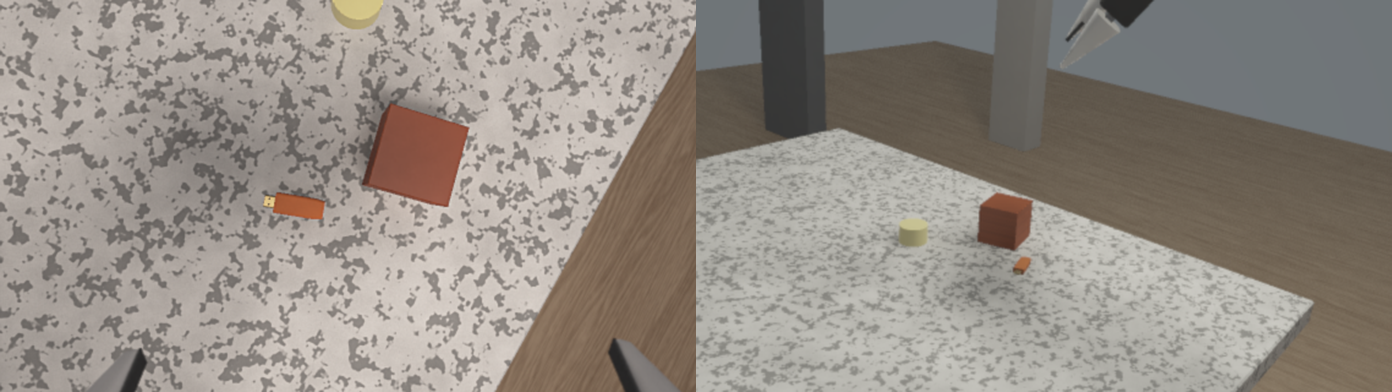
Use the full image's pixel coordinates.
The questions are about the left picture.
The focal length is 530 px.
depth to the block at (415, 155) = 32 cm
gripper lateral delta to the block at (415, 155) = right 2 cm
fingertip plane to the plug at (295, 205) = 21 cm
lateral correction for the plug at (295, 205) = left
